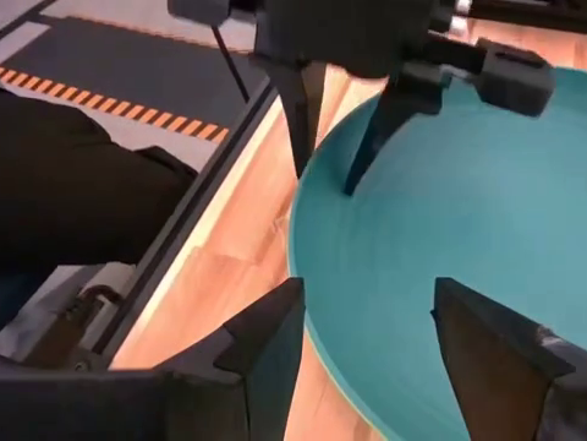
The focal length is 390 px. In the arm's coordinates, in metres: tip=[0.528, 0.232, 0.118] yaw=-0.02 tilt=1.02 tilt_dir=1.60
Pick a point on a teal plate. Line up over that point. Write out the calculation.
Teal plate: pixel (555, 208)
Spot straight below the gripper: (369, 379)
Gap right in the image ≈ 0.122 m
Gap up in the image ≈ 0.104 m
Image right, in the arm's axes = (cos(yaw), sin(yaw)) = (cos(-0.02), sin(-0.02)) = (1.000, -0.020)
Image up, in the arm's axes = (-sin(yaw), cos(yaw)) = (0.020, 1.000)
Move = gap right × image right + gap up × image up = 0.122 × (1.000, -0.020) + 0.104 × (0.020, 1.000) = (0.124, 0.102) m
Target = tip + move = (0.528, 0.232) + (0.124, 0.102) = (0.652, 0.334) m
Distance to move = √(0.124² + 0.102²) = 0.161 m
Lined up before moving (within 0.02 m)? 0.161 ≥ 0.02, so no
